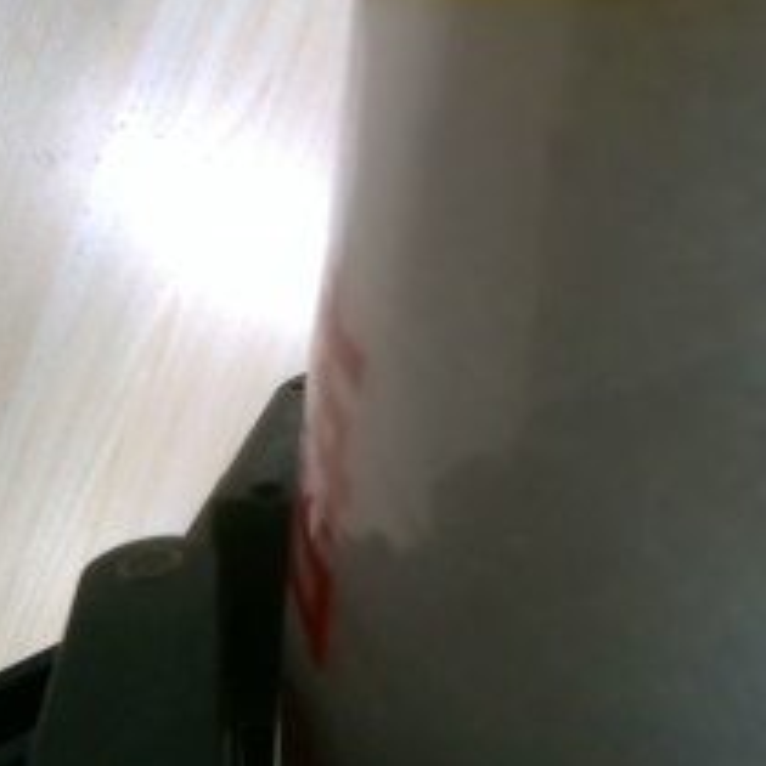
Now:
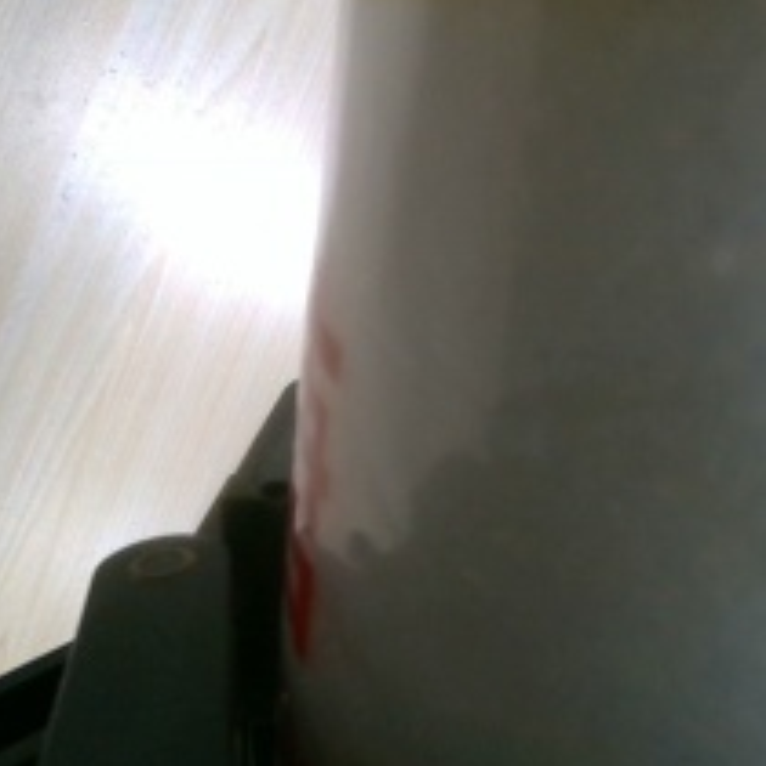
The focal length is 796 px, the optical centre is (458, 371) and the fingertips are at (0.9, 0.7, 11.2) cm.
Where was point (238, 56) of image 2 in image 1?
[246, 102]
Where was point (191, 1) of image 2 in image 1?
[198, 53]
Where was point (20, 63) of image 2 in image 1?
[31, 127]
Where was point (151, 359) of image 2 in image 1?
[168, 403]
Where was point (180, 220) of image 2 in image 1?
[195, 262]
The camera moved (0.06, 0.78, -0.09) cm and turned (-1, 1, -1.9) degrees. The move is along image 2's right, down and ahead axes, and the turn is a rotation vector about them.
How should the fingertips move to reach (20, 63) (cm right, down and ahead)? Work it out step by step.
In image 1: (31, 127)
Lens distortion: small
Without the rotation = (31, 127) rotated by (1, -1, 1.9) degrees = (19, 95)
Shift in y = 95 - 63 = 32 px
Pixels from centre = 95 - 371 = -276 px
Depth = (focal length × move down - pixels from centre × move ahead) / shift = (796 × 0.78 - (-276) × (-0.09)) / 32 = (620.88 - 24.84) / 32 = 596.04 / 32 = 18.6 cm
Right of the camera = (x - centre x) × depth / focal length = (20 - 458) × 18.6 / 796 = -10.2 cm
Down from the camera = (y - centre y) × depth / focal length = (63 - 371) × 18.6 / 796 = -7.2 cm
From the fingertips = (right, down, depth) - fingertips = (-10.2, -7.2, 18.6) - (0.9, 0.7, 11.2) = (-11.1, -7.9, 7.4) cm
Would the fingertips close on that exact spot? no
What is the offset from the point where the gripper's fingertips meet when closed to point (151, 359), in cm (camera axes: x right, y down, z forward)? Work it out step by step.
In image 1: (168, 403)
Lens distortion: small
Without the rotation = (168, 403) rotated by (1, -1, 1.9) degrees = (152, 379)
Shift in y = 379 - 359 = 20 px
Pixels from centre = 379 - 371 = 8 px
Depth = (focal length × move down - pixels from centre × move ahead) / shift = (796 × 0.78 - 8 × (-0.09)) / 20 = (620.88 - (-0.72)) / 20 = 621.6 / 20 = 31.1 cm
Right of the camera = (x - centre x) × depth / focal length = (151 - 458) × 31.1 / 796 = -12.0 cm
Down from the camera = (y - centre y) × depth / focal length = (359 - 371) × 31.1 / 796 = -0.5 cm
From the fingertips = (right, down, depth) - fingertips = (-12.0, -0.5, 31.1) - (0.9, 0.7, 11.2) = (-12.9, -1.2, 19.9) cm
Would the fingertips close on that exact spot? no
